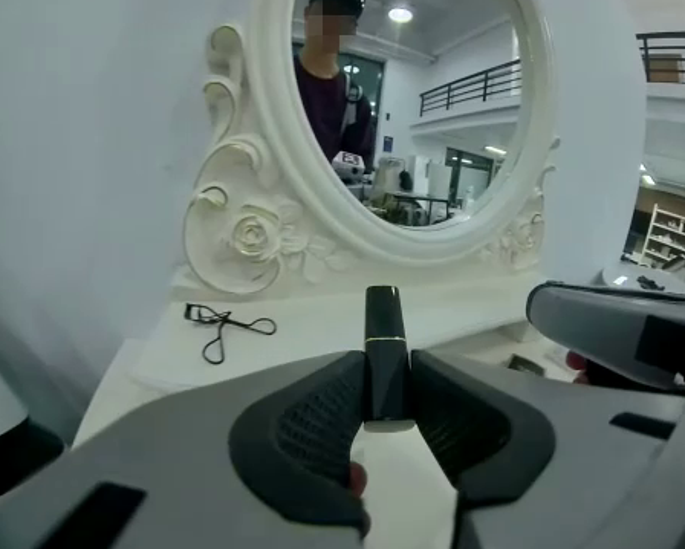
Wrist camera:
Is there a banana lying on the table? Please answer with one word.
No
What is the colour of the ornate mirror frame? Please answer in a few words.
White or off-white.
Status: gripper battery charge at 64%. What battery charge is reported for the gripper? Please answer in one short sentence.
The reported gripper battery charge is 64%.
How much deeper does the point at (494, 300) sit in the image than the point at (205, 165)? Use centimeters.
12.3 centimetres
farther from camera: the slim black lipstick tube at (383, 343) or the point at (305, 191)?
the point at (305, 191)
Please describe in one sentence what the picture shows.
A gripper holds a slim black tube in front of a pale dressing table with an ornate oval mirror, an eyelash curler and a reflection of a person in a large indoor space.
